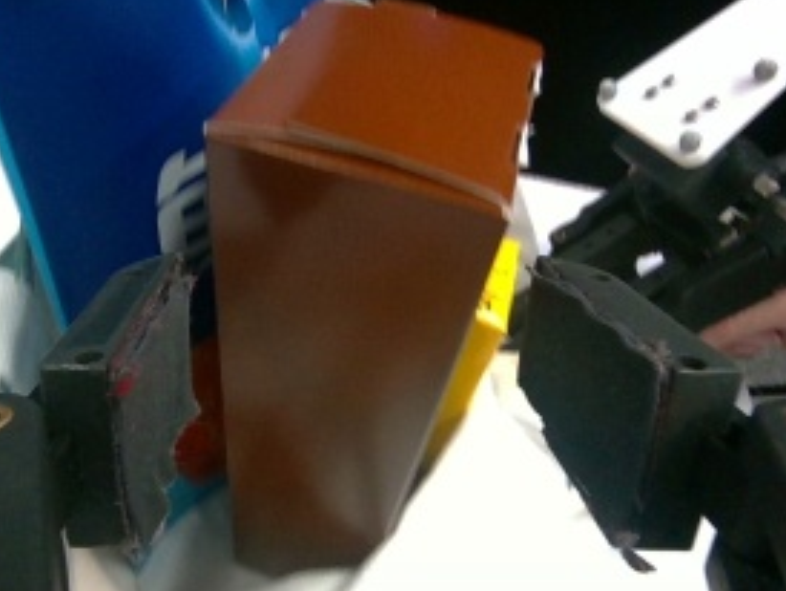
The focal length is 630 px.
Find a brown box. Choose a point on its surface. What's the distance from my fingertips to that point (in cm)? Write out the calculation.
Where the fingertips would meet: at (354, 323), depth ≈ 11.4 cm
Brown box: at (365, 133), depth ≈ 10.0 cm
Ahead = object depth - fingertip depth = 10.0 - 11.4 = -1.4 cm
Right of the fingertips ≈ 0.1 cm
Down from the fingertips ≈ -3.1 cm
Total distance = √(ahead² + right² + down²) = √((-1.4)² + 0.1² + (-3.1)²) = 3.4 cm
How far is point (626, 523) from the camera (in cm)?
7.8
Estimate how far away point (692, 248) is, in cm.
24.0
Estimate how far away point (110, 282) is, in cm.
9.2
